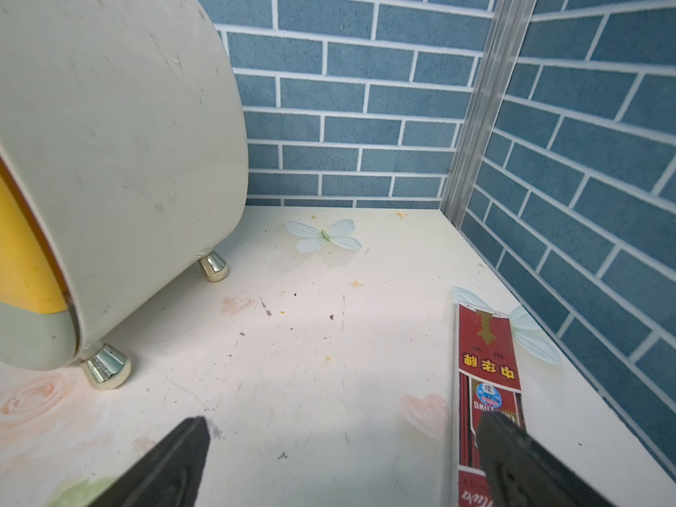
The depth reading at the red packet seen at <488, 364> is 24.3 cm.
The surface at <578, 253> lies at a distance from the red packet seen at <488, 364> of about 21.6 cm.
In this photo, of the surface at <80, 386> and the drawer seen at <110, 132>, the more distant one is the surface at <80, 386>.
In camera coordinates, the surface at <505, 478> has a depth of 7.8 cm.
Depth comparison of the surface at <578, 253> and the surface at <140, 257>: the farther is the surface at <578, 253>.
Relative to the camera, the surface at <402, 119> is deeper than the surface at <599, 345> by 13.4 cm.
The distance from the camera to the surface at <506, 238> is 44.8 cm.
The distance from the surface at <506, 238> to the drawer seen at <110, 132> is 48.7 cm.
